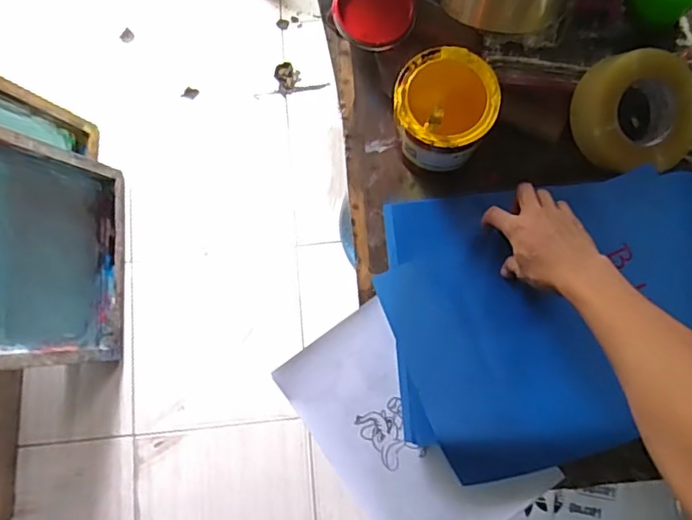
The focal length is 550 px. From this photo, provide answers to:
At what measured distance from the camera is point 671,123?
62.2 centimetres

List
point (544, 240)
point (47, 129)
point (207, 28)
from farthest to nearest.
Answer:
point (207, 28), point (47, 129), point (544, 240)

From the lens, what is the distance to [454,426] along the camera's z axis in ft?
2.129

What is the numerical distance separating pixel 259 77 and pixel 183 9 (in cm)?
29.5

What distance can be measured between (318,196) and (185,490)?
2.401 ft

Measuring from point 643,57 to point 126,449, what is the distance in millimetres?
1279

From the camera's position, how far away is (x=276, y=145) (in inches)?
55.31

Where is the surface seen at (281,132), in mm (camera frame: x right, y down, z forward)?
(-161, -325, 1406)

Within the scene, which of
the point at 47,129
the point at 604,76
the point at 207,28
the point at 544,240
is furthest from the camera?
the point at 207,28

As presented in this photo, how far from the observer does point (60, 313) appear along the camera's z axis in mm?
1226

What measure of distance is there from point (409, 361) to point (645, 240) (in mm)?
305

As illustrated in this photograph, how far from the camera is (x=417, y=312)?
65.1 centimetres

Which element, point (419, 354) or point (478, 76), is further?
point (419, 354)

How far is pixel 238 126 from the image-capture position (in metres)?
1.417

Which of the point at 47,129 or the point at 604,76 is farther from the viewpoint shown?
the point at 47,129

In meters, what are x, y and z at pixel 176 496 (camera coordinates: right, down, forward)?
(-0.371, 0.522, 1.290)

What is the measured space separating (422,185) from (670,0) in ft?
1.249

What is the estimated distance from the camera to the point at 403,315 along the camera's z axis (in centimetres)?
64.9

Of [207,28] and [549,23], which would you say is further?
[207,28]

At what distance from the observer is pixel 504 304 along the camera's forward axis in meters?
0.623

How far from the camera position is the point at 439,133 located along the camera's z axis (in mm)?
565

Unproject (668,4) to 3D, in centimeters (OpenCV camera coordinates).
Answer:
(40.3, -31.9, 64.4)

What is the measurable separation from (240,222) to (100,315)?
1.222ft
